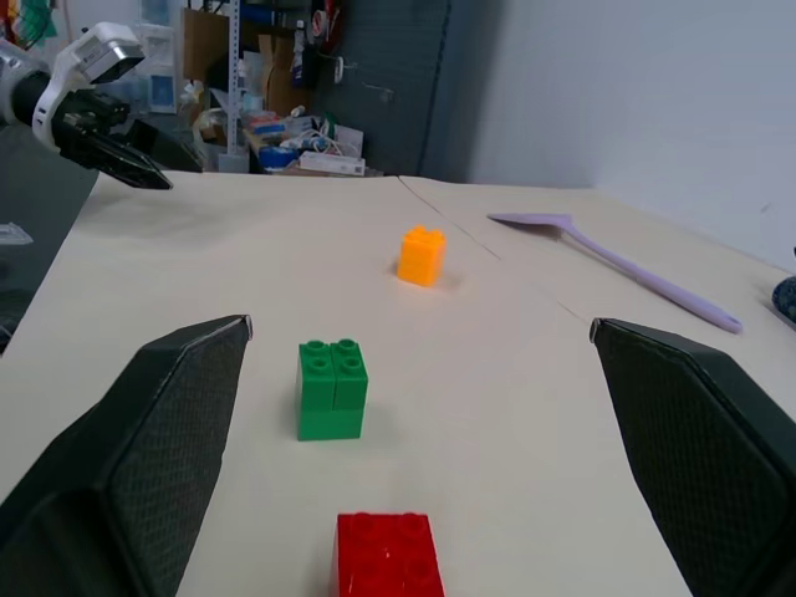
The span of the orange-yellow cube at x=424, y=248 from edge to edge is 4 cm.
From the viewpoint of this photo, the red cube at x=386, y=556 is 15 cm away.
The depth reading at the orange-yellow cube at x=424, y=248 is 41 cm.
